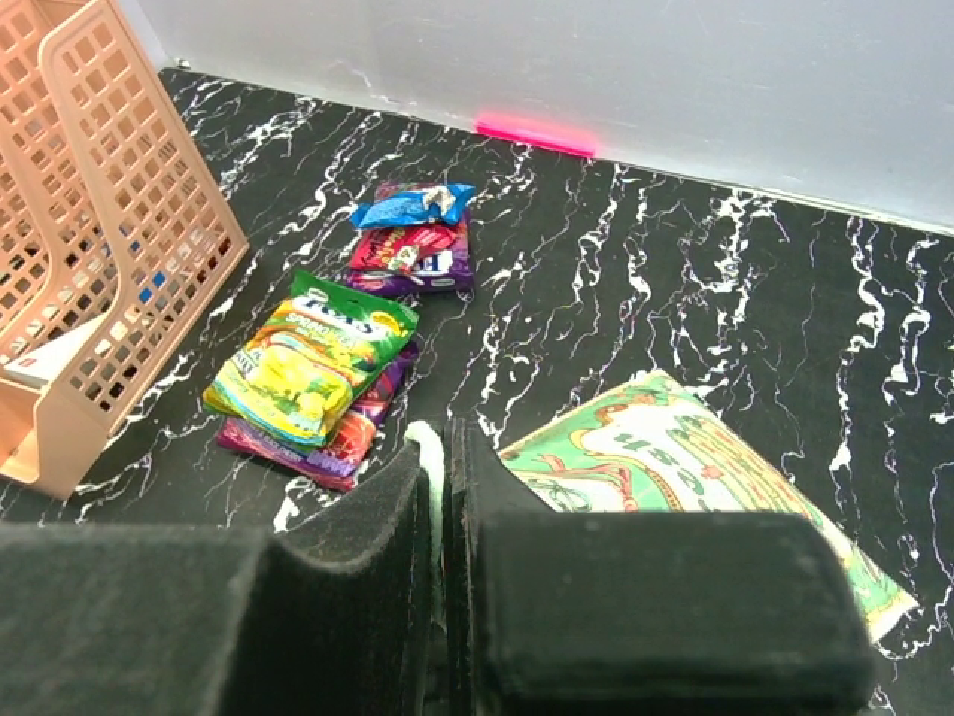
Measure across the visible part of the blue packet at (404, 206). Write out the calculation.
Real size ≈ 11.0 cm
Edges: (356, 209), (465, 203)
Size in pixels = sqrt((465 - 356)^2 + (209 - 203)^2) = 109 px
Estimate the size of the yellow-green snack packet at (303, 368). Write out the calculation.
Real size ≈ 15.0 cm
Edges: (259, 425), (363, 293)
Size in pixels = sqrt((363 - 259)^2 + (425 - 293)^2) = 168 px
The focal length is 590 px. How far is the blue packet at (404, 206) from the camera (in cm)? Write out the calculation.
Distance = focal length * real size / size in pixels = 590 * 11.0 / 109 = 59.5 cm
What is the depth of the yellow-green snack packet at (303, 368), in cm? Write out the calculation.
Distance = focal length * real size / size in pixels = 590 * 15.0 / 168 = 52.7 cm
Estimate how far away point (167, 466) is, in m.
0.52
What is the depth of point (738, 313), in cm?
56.7
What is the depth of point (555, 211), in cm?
66.2
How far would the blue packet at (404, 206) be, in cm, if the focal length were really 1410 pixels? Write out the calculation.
Distance = focal length * real size / size in pixels = 1410 * 11.0 / 109 = 142.3 cm
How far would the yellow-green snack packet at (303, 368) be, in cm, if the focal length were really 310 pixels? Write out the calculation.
Distance = focal length * real size / size in pixels = 310 * 15.0 / 168 = 27.7 cm
